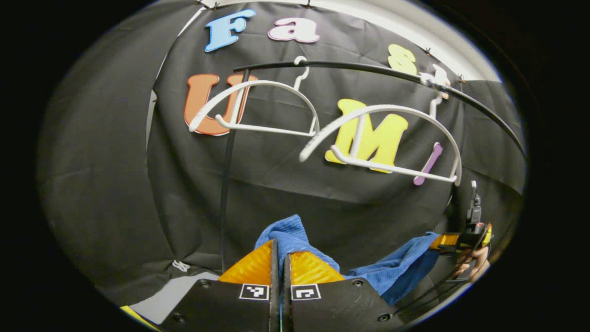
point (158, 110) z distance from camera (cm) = 47
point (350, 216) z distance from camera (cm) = 69
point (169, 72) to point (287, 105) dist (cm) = 56
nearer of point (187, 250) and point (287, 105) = point (287, 105)
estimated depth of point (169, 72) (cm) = 42
